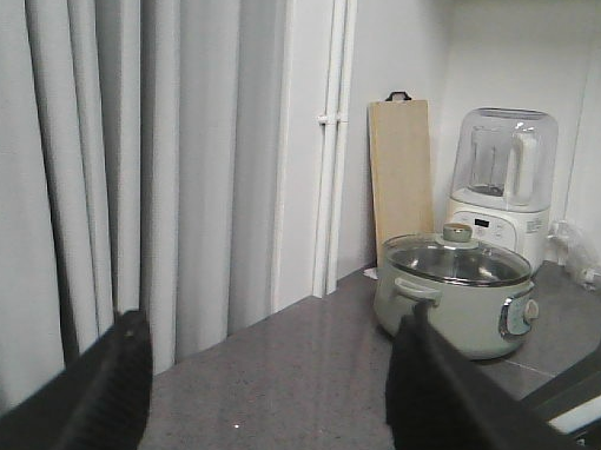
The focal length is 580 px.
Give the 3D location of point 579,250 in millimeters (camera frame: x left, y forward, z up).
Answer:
(-639, 1383, -56)

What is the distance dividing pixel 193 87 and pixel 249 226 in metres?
0.268

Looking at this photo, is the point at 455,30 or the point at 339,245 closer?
the point at 339,245

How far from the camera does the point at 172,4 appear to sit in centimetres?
73.1

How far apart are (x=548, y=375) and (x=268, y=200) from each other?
0.514 m

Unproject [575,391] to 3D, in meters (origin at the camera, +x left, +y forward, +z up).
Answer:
(-0.156, 0.347, -0.094)

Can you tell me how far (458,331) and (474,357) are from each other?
51 millimetres

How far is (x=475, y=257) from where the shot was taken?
1025 millimetres

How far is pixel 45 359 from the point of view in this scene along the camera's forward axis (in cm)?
71.6

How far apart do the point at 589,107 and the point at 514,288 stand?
0.670 meters

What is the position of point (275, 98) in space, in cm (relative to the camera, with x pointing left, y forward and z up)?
(4.2, 95.8, 21.2)

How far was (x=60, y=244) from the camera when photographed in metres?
0.690

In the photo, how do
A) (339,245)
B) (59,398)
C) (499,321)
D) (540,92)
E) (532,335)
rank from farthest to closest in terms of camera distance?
(540,92), (339,245), (532,335), (499,321), (59,398)

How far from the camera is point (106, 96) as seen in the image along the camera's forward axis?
0.711 metres

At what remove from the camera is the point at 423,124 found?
1.418 m

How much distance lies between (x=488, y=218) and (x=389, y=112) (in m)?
0.312

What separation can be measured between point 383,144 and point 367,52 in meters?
0.204

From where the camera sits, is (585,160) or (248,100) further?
(585,160)

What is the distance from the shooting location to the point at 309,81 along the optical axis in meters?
1.013

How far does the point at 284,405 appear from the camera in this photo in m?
0.793

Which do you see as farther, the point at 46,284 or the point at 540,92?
the point at 540,92

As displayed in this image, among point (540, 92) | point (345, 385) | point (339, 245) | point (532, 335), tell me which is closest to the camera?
point (345, 385)

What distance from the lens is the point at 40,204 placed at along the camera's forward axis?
0.652 m
